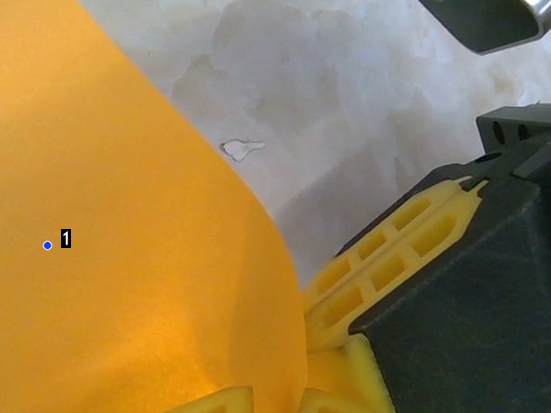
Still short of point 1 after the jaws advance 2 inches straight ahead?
No
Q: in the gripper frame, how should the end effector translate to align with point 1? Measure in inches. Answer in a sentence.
Lining up the fingers on point 1 means moving them 2.2 inches left and 0.7 inches up.
